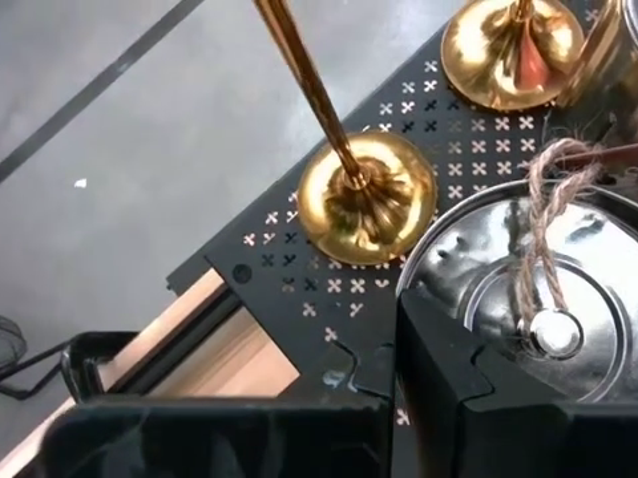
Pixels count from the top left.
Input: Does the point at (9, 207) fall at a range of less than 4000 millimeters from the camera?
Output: yep
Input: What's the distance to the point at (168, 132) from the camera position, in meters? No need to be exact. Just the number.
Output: 1.46
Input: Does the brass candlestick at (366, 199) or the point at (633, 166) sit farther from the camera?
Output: brass candlestick at (366, 199)
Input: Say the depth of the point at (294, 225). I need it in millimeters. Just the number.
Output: 213
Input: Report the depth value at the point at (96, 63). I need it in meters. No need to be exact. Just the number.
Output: 1.62
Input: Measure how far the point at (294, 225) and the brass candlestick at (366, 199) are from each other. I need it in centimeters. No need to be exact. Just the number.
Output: 4
